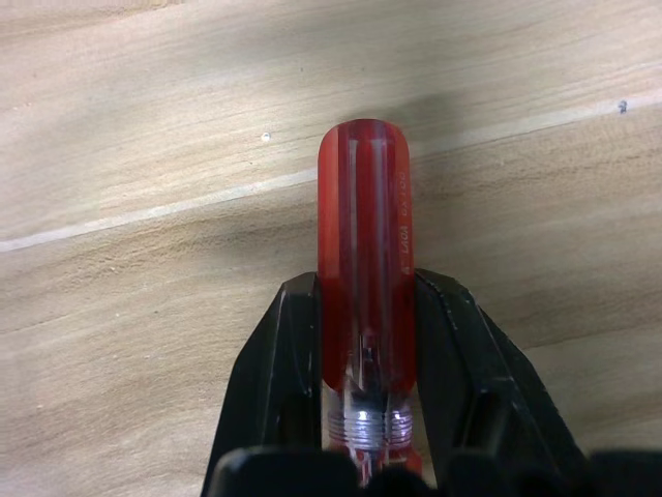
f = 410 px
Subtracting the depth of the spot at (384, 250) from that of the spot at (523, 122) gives 0.024 m.
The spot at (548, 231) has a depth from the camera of 0.110 m.
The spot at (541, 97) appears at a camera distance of 0.118 m.
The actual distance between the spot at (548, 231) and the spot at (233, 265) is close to 0.088 m.
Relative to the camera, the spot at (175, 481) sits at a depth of 0.110 m.
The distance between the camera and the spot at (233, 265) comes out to 0.117 m.
